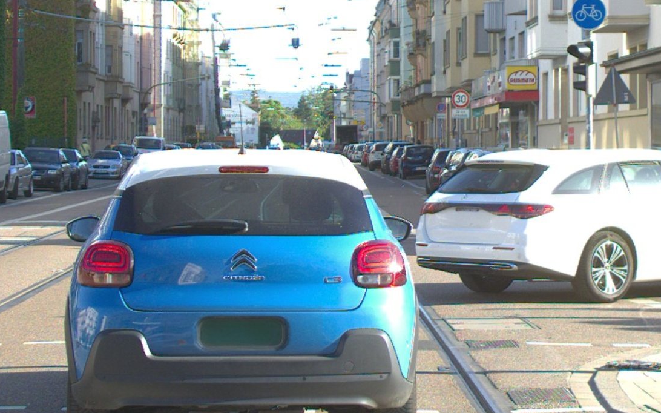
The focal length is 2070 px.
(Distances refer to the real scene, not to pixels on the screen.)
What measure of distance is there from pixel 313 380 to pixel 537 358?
581 centimetres

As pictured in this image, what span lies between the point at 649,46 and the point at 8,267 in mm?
27885

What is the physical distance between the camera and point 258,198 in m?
9.61

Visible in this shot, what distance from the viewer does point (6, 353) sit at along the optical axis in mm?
15142

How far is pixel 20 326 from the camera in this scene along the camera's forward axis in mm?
17367

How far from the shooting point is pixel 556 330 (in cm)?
1691

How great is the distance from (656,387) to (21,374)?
4.13 meters

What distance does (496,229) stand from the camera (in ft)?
64.6

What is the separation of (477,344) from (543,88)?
55181 millimetres

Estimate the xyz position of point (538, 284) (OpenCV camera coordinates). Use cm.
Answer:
(204, 76, 2031)

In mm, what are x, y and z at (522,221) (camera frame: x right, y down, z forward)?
(1805, 142, 19457)

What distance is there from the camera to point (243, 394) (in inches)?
367

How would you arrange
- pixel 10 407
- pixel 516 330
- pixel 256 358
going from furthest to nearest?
pixel 516 330 → pixel 10 407 → pixel 256 358

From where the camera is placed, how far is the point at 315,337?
9224mm

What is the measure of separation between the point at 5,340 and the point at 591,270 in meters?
6.10

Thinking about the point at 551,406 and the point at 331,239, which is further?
the point at 551,406

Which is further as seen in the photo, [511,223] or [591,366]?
[511,223]

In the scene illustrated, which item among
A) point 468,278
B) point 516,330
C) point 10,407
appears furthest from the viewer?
point 468,278

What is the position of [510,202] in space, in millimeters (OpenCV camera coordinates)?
(1701, -37, 19555)

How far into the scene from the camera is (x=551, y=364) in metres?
14.5

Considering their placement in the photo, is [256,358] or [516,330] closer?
[256,358]

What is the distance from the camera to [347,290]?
9442 millimetres

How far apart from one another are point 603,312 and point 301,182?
9.56m
